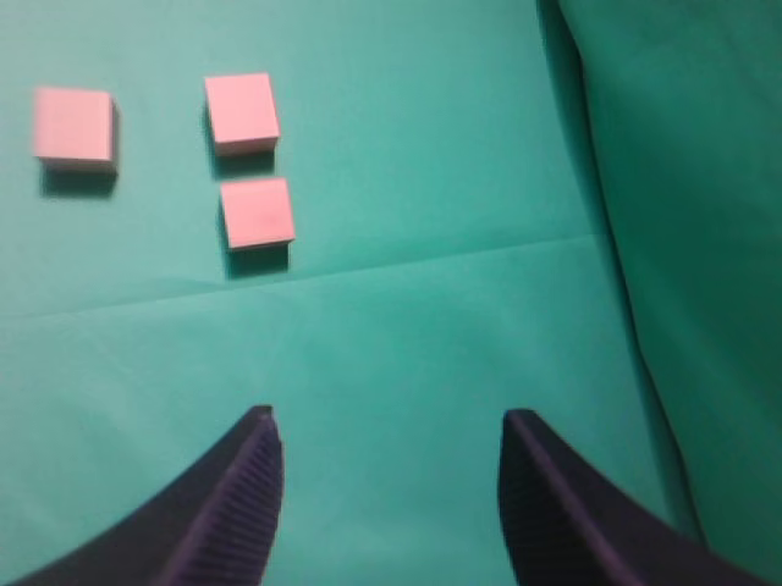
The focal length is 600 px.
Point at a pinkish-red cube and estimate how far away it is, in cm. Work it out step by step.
Location: (257, 204)
Edge pixels: (223, 216), (290, 208)
Size in the image = sqrt((290 - 223)^2 + (216 - 208)^2) = 67 px
Actual size ≈ 3.0 cm
Distance from the camera = focal length * actual size / size in the image = 600 * 3.0 / 67 = 26.9 cm
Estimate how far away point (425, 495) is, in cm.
32.4
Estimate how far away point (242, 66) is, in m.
0.312
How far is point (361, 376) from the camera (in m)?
0.317
